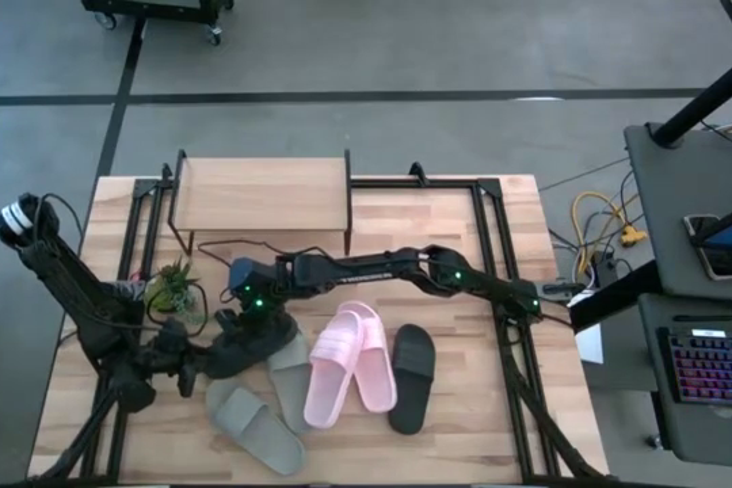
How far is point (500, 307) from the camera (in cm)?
92.3
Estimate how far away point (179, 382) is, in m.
0.803
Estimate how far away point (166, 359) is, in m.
0.833
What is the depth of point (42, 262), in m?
0.707
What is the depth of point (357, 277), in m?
0.758
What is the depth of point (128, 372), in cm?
75.2
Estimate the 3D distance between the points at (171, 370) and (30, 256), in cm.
32.7
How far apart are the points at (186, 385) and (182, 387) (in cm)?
0.8
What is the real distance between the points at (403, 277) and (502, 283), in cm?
26.0
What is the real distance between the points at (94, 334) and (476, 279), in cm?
69.9
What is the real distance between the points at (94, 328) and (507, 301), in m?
0.795
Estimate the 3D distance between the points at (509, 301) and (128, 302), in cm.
80.3
